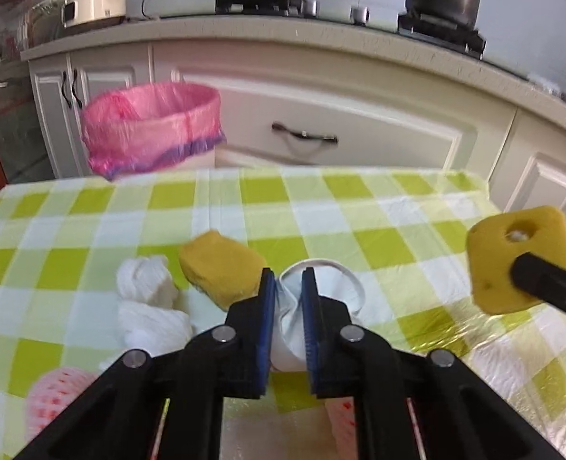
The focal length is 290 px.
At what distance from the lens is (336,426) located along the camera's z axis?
13.5 cm

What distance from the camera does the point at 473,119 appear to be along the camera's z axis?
391 mm

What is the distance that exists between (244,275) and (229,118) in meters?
0.44

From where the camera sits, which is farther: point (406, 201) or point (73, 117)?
point (73, 117)

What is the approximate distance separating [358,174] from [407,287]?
0.20 metres

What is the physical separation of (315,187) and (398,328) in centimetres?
21.0

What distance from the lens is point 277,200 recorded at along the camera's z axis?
348 mm

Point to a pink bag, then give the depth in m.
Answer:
(151, 126), 0.347 m

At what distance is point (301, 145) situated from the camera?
547 mm

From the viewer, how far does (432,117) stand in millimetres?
423

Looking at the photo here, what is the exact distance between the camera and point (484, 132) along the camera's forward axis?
396mm

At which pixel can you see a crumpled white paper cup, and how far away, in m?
(337, 287), 0.132 m

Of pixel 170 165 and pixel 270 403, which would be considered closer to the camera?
pixel 270 403

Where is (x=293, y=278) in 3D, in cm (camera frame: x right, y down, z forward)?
(0.5, 2.3, 13.5)

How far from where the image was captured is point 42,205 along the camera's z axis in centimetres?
30.1

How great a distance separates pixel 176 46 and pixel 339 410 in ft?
2.10

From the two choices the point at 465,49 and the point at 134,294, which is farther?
the point at 465,49

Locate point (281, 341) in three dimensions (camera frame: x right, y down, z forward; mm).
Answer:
(-1, 48, 119)

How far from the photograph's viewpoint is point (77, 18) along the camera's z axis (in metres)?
0.69
